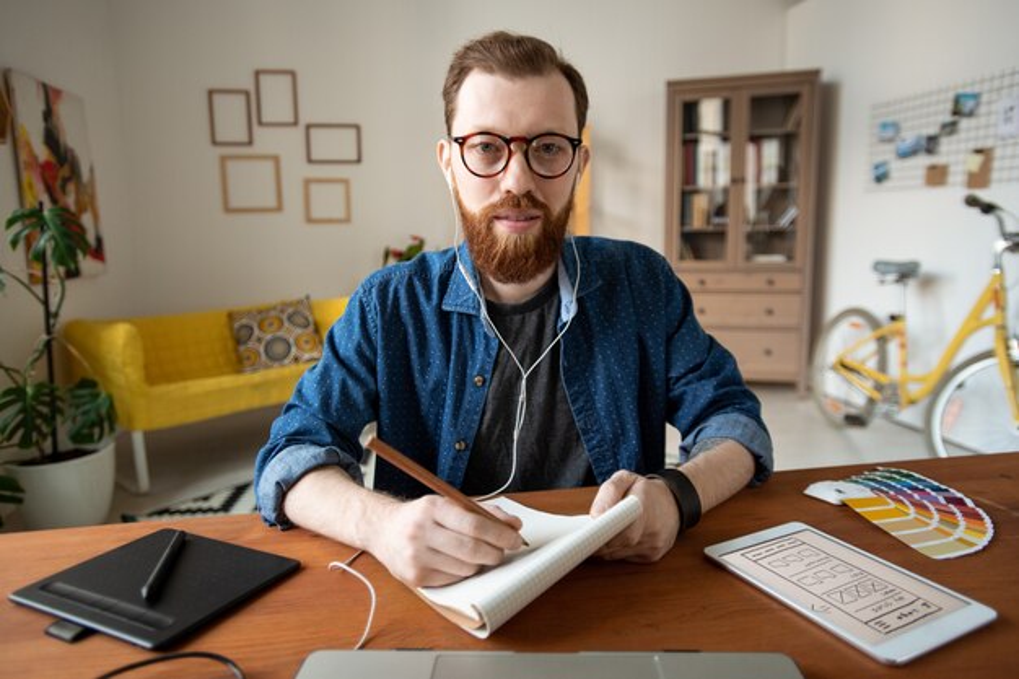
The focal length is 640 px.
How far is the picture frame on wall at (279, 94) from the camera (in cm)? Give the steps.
Edge pixels: (276, 69), (276, 127)
Physical span ≈ 39.4 cm
Span in pixels = 127 - 69 = 58 px
Distance = focal length · physical span / span in pixels = 640 · 39.4 / 58 = 434.8 cm
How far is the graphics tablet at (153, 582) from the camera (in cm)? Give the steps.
Edge pixels: (10, 598), (299, 562)
Physical span ≈ 31.1 cm
Span in pixels = √((299 - 10)² + (598 - 562)²) = 291 px
Distance = focal length · physical span / span in pixels = 640 · 31.1 / 291 = 68.4 cm
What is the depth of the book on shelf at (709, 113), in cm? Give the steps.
Edge pixels: (710, 97), (710, 133)
Physical span ≈ 24.4 cm
Span in pixels = 133 - 97 = 36 px
Distance = focal length · physical span / span in pixels = 640 · 24.4 / 36 = 433.8 cm
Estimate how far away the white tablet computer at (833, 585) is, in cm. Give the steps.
Edge pixels: (705, 550), (996, 618)
Physical span ≈ 30.1 cm
Span in pixels = √((996 - 705)² + (618 - 550)²) = 299 px
Distance = focal length · physical span / span in pixels = 640 · 30.1 / 299 = 64.4 cm
